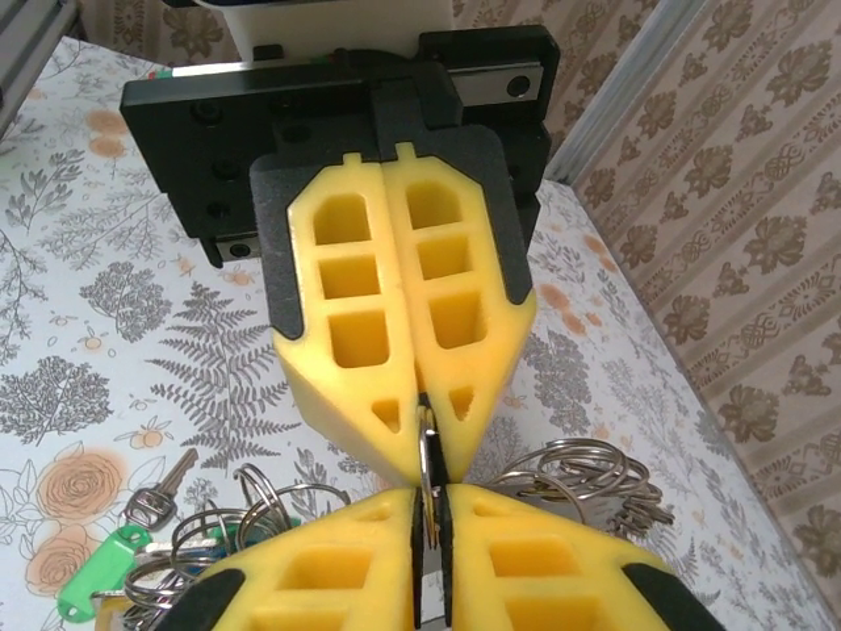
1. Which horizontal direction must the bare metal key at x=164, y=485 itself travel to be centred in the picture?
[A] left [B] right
[B] right
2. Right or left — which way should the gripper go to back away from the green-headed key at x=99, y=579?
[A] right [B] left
[A] right
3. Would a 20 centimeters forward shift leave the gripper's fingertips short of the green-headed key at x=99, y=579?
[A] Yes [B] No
[B] No
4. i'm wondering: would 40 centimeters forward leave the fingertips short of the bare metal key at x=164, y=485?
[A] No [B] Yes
[A] No
